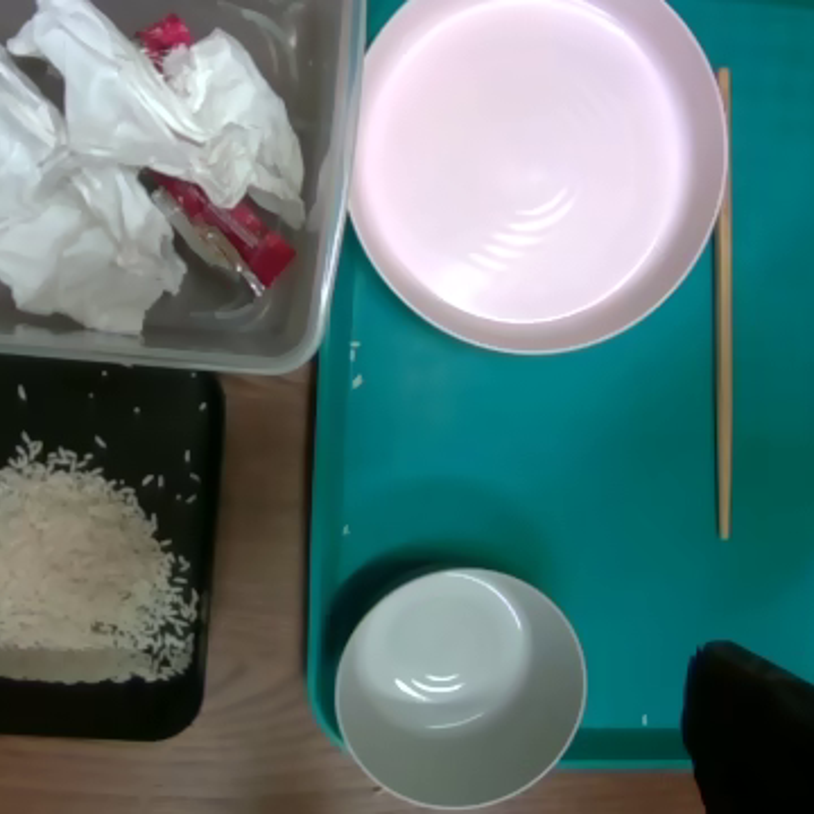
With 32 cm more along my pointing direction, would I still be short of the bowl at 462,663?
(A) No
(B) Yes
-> A
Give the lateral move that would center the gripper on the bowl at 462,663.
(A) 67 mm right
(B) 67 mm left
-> A
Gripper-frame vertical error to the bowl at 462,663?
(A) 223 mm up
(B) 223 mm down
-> B
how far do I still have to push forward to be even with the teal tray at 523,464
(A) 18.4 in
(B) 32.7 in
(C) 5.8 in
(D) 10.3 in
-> D
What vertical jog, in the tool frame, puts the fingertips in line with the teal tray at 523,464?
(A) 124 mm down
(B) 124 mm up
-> A
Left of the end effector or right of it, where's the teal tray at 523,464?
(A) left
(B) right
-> B
